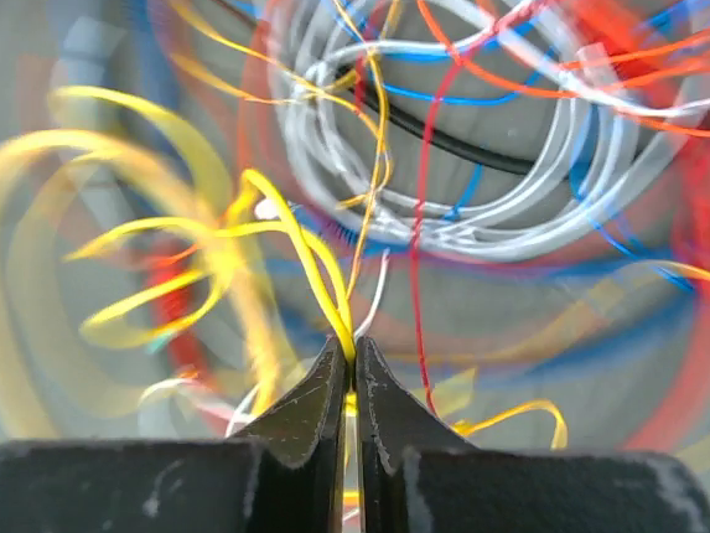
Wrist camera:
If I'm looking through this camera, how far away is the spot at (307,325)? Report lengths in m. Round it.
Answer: roughly 0.23 meters
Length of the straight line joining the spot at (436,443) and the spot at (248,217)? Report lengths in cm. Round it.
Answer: roughly 17 centimeters
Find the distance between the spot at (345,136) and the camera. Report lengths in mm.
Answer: roughly 203 millimeters
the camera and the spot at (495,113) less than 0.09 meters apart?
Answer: nope
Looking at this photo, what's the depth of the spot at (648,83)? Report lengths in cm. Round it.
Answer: roughly 17 centimeters
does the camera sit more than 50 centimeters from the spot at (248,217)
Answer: nope
